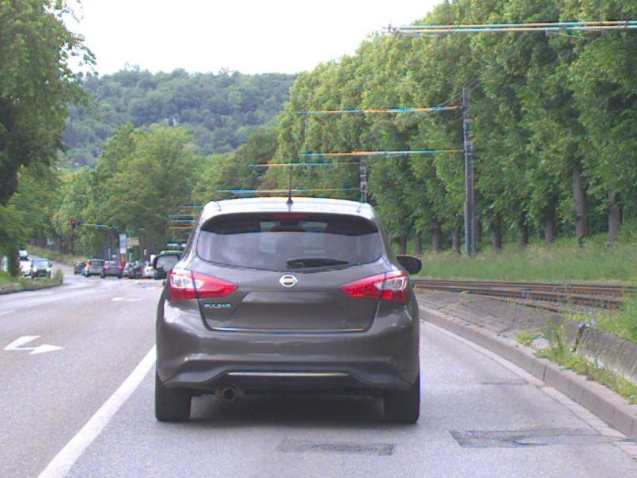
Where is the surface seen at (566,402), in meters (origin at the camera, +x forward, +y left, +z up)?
(20.66, -1.90, -1.24)

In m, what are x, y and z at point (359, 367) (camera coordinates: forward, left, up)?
(16.92, -0.25, -0.80)

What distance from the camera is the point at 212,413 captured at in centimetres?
1745

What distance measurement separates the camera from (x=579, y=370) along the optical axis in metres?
22.8

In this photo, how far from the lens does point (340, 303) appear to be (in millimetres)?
16988

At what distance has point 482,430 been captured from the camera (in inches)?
710

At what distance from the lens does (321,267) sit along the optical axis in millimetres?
17216

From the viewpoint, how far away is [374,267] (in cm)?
1725

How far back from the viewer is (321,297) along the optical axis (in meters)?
17.0

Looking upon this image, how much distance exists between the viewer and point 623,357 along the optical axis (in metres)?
20.2

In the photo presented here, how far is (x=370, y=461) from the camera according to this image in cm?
1568
